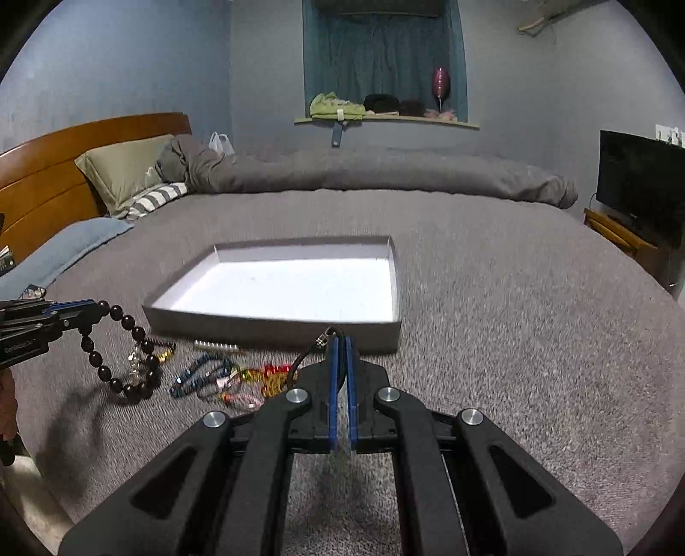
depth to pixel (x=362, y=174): 80.1 cm
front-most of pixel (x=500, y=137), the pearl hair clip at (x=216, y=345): the pearl hair clip at (x=216, y=345)
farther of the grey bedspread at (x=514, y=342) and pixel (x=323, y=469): the grey bedspread at (x=514, y=342)
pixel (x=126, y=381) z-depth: 18.8 cm
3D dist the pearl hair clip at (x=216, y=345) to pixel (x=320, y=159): 78.7 cm
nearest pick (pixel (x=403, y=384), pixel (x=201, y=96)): pixel (x=403, y=384)
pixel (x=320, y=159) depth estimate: 85.1 cm
